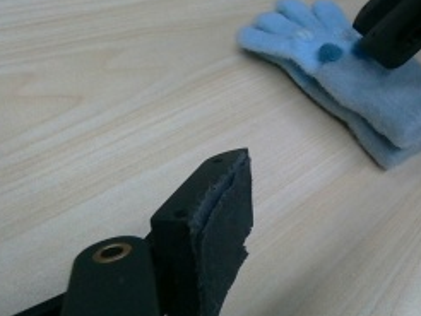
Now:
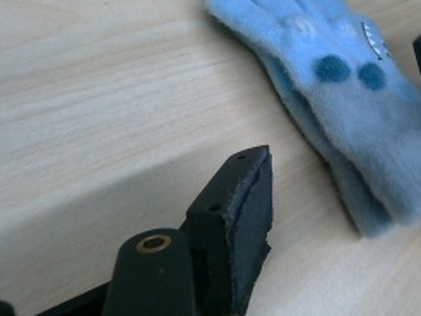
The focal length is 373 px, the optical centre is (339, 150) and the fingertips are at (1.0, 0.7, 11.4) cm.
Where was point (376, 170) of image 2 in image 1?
[374, 112]
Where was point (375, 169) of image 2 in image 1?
[373, 112]
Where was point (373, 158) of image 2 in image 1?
[370, 104]
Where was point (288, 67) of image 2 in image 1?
[297, 61]
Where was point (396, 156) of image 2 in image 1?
[386, 99]
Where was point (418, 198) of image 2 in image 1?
[406, 123]
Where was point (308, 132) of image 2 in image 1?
[326, 104]
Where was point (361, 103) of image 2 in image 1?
[357, 70]
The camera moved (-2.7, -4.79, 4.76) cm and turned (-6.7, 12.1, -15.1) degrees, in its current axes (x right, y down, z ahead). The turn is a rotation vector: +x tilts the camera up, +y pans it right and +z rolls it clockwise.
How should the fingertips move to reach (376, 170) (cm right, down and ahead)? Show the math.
Match in image 1: (374, 112)
Lens distortion: small
With the camera's turn undone = (374, 112) rotated by (6.7, -12.1, 15.1) degrees = (310, 68)
Shift in y = 68 - 170 = -102 px
Pixels from centre = 68 - 150 = -82 px
Depth = (focal length * move down - pixels from centre * move ahead) / shift = (373 * (-4.79) - (-82) * 4.76) / (-102) = (-1786.67 - (-390.32)) / (-102) = -1396.35 / (-102) = 13.7 cm
Right of the camera = (x - centre x) * depth / focal length = (376 - 339) * 13.7 / 373 = 1.4 cm
Down from the camera = (y - centre y) * depth / focal length = (170 - 150) * 13.7 / 373 = 0.7 cm
From the fingertips = (right, down, depth) - fingertips = (1.4, 0.7, 13.7) - (1.0, 0.7, 11.4) = (0.4, 0.0, 2.3) cm
Would closing now pinch that exact spot? no
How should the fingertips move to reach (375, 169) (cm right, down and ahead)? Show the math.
Match in image 1: (373, 112)
Lens distortion: small
With the camera's turn undone = (373, 112) rotated by (6.7, -12.1, 15.1) degrees = (309, 68)
Shift in y = 68 - 169 = -101 px
Pixels from centre = 68 - 150 = -82 px
Depth = (focal length * move down - pixels from centre * move ahead) / shift = (373 * (-4.79) - (-82) * 4.76) / (-101) = (-1786.67 - (-390.32)) / (-101) = -1396.35 / (-101) = 13.8 cm
Right of the camera = (x - centre x) * depth / focal length = (375 - 339) * 13.8 / 373 = 1.3 cm
Down from the camera = (y - centre y) * depth / focal length = (169 - 150) * 13.8 / 373 = 0.7 cm
From the fingertips = (right, down, depth) - fingertips = (1.3, 0.7, 13.8) - (1.0, 0.7, 11.4) = (0.3, 0.0, 2.4) cm
Would closing now pinch that exact spot? no
